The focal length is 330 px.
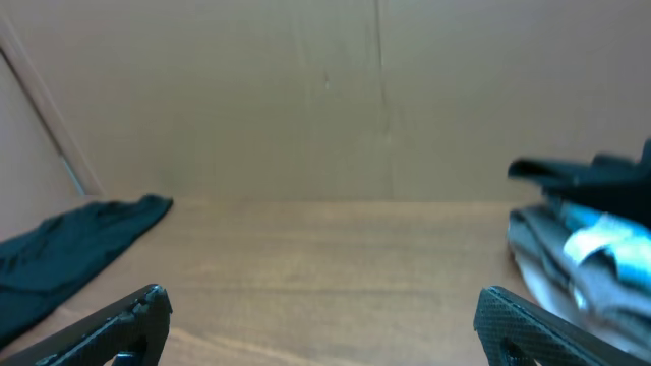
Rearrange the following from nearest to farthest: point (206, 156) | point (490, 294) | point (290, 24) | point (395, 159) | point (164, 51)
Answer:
1. point (490, 294)
2. point (290, 24)
3. point (395, 159)
4. point (164, 51)
5. point (206, 156)

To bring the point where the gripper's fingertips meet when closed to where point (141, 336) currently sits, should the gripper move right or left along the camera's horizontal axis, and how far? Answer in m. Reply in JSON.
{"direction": "left", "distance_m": 0.045}

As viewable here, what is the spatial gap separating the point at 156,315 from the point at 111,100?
0.841 metres

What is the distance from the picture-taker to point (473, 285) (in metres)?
0.400

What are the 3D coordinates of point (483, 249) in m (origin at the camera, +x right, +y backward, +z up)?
(0.228, -0.465, -0.096)

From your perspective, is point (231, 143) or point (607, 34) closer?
point (607, 34)

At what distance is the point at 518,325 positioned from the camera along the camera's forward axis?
76mm

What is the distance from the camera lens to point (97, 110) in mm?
792

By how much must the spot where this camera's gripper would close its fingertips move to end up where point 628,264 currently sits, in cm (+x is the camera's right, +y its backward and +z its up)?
(23.3, -15.5, -2.9)

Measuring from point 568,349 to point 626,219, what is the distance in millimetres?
303

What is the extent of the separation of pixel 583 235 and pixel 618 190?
0.047 meters

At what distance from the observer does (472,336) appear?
0.333 metres

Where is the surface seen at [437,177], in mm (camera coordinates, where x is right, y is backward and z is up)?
(211, -604, 8)

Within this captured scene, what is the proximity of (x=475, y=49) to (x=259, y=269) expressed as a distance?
0.466 meters

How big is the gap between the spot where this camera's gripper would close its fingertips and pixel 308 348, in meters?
0.289

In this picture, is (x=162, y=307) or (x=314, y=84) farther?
(x=314, y=84)

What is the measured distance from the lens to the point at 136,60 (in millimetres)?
691

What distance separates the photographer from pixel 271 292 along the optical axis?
1.449 ft

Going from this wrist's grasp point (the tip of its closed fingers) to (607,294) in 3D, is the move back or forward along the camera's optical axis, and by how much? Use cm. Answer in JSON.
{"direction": "forward", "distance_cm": 15.2}

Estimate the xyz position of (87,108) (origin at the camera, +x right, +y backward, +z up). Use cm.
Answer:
(-57.3, -79.8, 17.9)

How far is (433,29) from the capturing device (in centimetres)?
50.3

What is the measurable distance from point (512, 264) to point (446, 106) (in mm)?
266

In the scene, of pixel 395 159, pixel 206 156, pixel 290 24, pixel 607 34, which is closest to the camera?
pixel 607 34

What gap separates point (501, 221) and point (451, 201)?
3.99 inches

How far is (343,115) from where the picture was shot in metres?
0.608

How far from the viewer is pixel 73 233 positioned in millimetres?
678

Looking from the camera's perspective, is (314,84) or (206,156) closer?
(314,84)
